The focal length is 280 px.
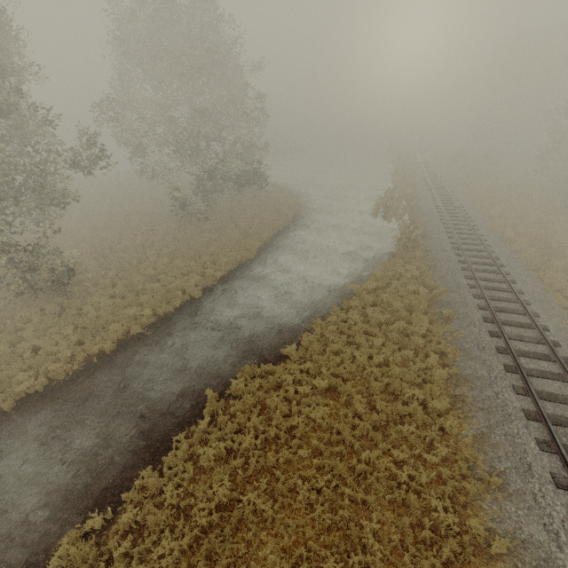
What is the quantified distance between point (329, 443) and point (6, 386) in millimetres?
12674

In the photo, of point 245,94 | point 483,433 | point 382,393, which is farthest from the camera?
point 245,94

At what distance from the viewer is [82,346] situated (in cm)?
1349

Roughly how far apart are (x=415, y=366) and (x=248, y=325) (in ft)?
26.2

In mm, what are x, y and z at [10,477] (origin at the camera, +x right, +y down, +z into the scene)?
(-8624, 6080, 8945)

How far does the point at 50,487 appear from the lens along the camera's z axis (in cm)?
863

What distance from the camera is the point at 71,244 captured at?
23016 millimetres

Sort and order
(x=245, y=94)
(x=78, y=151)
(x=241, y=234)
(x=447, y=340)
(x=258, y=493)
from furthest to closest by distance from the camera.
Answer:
(x=245, y=94) > (x=241, y=234) > (x=78, y=151) > (x=447, y=340) > (x=258, y=493)

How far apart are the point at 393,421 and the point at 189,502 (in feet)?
22.4

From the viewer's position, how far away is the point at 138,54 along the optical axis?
20234mm

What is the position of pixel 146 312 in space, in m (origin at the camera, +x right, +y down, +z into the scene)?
(-7.32, 1.54, 15.16)

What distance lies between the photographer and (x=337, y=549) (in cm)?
698

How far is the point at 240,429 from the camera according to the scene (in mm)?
9883

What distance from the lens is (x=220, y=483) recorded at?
8.00 m

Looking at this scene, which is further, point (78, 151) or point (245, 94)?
point (245, 94)

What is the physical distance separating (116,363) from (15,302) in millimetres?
9456

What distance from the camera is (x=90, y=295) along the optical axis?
53.8 ft

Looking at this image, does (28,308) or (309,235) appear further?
(309,235)

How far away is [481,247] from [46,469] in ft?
82.4

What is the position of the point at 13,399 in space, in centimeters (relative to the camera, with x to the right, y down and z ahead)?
(-1073, 460, 1127)

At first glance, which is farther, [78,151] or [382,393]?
[78,151]

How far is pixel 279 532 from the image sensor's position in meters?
7.46
